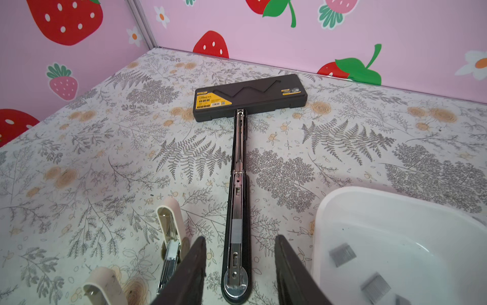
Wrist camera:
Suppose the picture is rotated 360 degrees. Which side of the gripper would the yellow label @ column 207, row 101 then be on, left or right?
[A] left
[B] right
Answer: [A]
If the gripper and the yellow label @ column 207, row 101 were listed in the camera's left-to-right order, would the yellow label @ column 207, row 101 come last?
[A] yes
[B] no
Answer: [B]
